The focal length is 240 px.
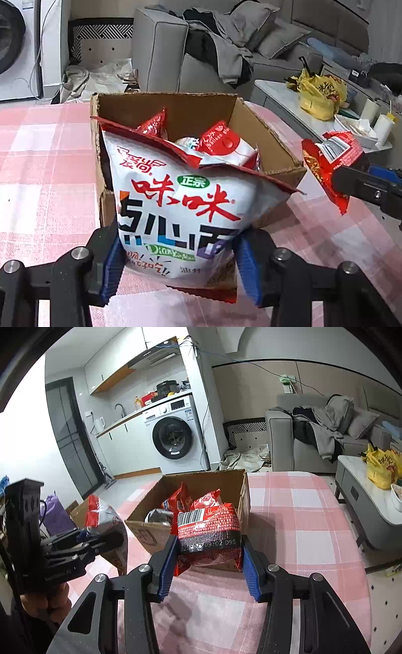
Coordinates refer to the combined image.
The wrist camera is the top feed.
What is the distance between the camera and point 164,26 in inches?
49.78

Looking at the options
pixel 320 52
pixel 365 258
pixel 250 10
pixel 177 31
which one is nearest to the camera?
pixel 365 258

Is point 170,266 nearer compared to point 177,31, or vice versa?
point 170,266

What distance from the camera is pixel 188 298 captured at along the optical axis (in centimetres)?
24.3

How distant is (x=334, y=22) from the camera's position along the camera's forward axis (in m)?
2.599

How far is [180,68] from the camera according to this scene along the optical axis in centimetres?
151.2

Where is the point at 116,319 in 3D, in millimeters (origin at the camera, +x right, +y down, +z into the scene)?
(-86, 169, 204)

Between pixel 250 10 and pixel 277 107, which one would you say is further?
pixel 250 10

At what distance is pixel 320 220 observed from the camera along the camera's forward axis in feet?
1.252

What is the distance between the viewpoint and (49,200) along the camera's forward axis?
0.295m

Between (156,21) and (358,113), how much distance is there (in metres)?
1.422

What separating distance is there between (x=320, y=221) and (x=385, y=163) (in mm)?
1145

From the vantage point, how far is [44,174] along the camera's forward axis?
0.324 meters

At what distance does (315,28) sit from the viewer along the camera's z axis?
2.525 metres

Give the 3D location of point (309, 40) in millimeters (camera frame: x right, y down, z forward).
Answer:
(1348, -1440, 2381)

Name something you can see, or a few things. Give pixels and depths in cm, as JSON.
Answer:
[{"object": "grey sofa", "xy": [172, 46], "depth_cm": 138.0}, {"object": "big white bag", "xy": [184, 209], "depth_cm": 10.2}, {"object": "pink-and-white checked cloth", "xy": [6, 182], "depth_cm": 28.9}]

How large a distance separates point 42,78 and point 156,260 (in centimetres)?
184.4

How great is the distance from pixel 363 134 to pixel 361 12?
3.590 meters
